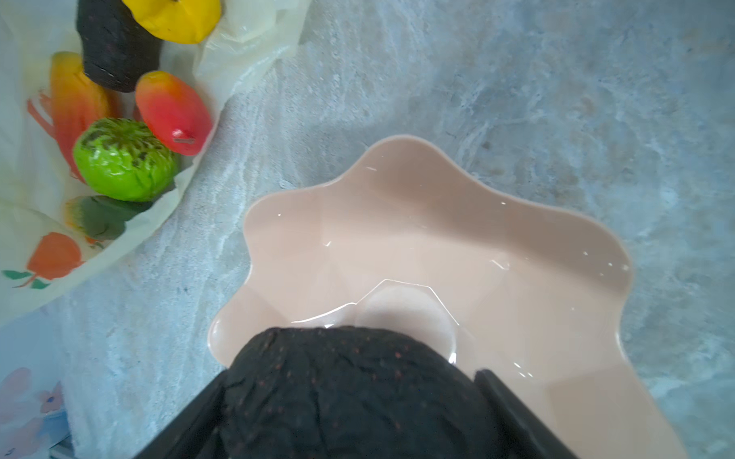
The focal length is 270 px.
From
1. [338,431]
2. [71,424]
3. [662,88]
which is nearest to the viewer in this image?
[338,431]

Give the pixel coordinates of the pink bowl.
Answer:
[553,257]

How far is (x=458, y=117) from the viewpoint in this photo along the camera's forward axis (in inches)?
7.44

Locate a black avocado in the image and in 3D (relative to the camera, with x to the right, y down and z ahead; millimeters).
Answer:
[348,405], at (-5, 39, 63)

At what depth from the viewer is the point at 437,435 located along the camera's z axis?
0.198ft

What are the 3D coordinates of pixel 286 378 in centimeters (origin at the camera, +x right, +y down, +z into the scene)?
(-2.1, 3.6, 6.8)

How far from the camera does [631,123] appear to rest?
16.2 cm

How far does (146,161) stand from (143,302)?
7.14 inches

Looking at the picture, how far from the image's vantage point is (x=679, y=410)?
17.0cm

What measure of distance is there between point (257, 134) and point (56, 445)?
62.3cm

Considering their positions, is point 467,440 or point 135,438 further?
point 135,438

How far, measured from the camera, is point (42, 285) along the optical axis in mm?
206

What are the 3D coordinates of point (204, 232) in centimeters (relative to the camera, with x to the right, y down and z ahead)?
(-16.7, 0.3, 27.2)

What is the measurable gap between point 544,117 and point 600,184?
5.1cm

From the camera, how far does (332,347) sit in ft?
0.248

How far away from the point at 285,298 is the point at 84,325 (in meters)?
0.364

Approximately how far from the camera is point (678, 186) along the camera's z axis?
0.159 m

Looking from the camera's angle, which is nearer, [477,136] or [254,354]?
[254,354]

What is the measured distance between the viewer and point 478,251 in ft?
0.626
